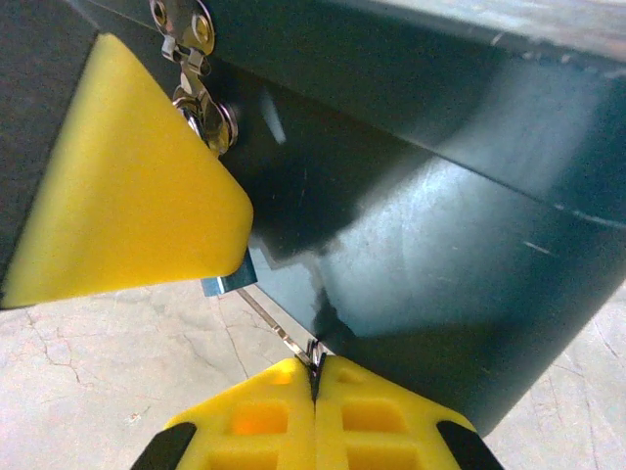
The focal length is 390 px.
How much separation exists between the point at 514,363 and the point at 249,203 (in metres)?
0.055

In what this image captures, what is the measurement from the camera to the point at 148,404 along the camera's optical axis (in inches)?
6.35

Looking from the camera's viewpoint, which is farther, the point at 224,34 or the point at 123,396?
the point at 123,396

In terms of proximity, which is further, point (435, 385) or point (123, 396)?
point (123, 396)

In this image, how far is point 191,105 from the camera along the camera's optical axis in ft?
0.285

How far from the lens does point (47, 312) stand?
0.201 metres

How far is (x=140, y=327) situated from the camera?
18.1cm

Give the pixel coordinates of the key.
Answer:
[278,329]

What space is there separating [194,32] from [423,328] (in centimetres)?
7.1

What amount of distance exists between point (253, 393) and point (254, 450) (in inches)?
0.60

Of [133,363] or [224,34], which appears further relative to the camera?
[133,363]

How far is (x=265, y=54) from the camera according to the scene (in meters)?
0.066

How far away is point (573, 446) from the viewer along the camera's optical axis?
0.118m

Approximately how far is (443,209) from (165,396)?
0.150m

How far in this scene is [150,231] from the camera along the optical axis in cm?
5.6

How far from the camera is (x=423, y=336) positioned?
2.68 inches

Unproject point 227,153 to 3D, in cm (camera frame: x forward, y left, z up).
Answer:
(9.2, 1.9, 2.0)

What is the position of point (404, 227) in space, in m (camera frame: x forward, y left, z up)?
(0.062, -0.016, 0.001)
